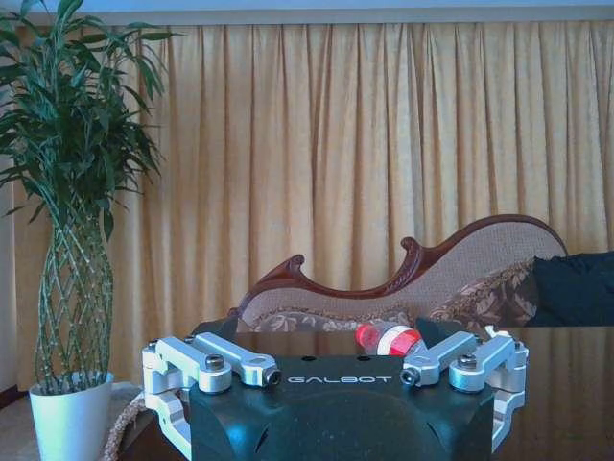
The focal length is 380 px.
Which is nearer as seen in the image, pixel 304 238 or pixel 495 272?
pixel 495 272

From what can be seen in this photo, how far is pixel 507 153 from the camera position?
2.40m

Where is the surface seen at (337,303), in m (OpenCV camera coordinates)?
(0.120, 0.318, 1.756)

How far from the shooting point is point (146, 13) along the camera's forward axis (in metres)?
2.21

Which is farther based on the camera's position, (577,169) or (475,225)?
(577,169)

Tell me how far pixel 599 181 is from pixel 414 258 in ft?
4.79

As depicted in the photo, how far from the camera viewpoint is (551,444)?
1.039 feet

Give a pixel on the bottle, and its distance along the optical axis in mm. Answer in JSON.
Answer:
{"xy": [388, 339], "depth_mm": 450}

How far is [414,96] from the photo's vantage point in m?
2.38

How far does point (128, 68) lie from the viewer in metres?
2.28

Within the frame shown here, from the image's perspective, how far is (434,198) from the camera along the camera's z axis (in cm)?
239.9

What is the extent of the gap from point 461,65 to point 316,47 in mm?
942

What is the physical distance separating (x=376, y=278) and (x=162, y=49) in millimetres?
1954

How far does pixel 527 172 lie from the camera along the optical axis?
239.2cm

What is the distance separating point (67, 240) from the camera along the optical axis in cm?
162.0

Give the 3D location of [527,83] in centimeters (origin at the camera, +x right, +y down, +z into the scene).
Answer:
(138.4, -98.1, 240.5)

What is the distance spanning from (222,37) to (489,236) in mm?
1965
